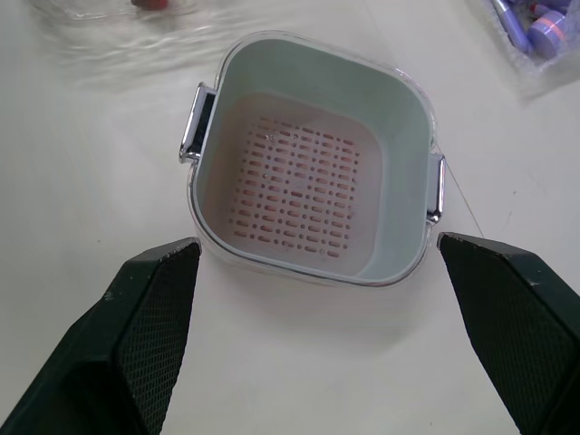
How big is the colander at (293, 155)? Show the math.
Real size ≈ 17.1 cm
Opposite edges: (186, 126), (442, 197)
Size in the image = √((442 − 186)² + (197 − 126)²) = 266 px
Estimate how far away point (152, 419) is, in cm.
6.6
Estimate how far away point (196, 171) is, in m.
0.19
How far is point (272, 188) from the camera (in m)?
0.27
